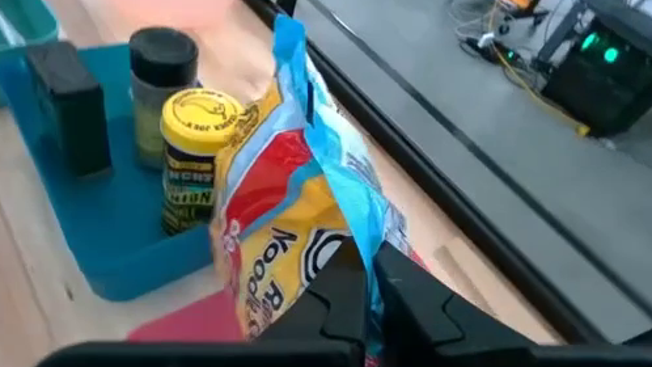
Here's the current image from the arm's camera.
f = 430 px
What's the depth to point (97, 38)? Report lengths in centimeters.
43.8
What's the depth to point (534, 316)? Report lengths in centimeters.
36.5
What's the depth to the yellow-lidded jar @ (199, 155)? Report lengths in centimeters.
24.8
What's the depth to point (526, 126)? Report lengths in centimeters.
236.4
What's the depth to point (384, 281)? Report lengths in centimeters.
8.3
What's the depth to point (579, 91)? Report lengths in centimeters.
251.6
